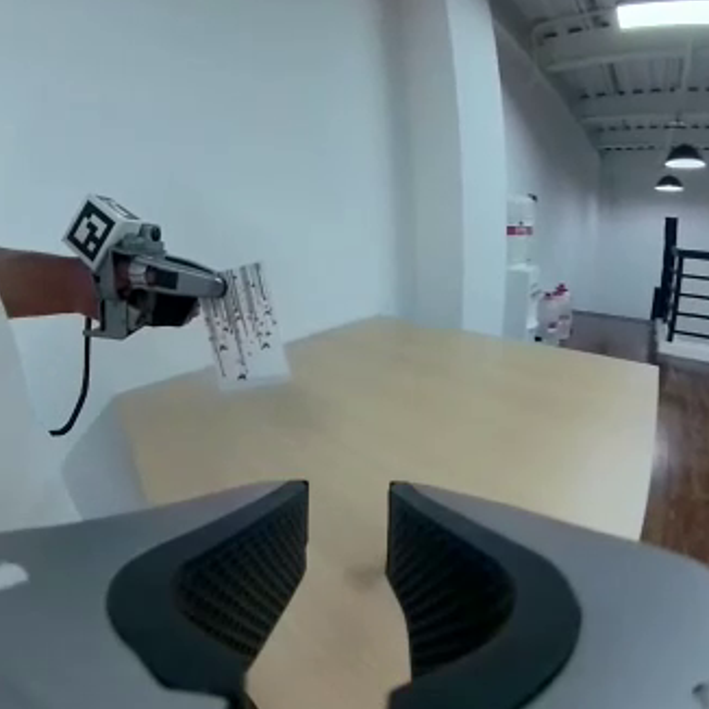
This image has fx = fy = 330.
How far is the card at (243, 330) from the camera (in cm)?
36.5
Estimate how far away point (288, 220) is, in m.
1.03
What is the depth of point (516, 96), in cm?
224.4
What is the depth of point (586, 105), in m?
3.45
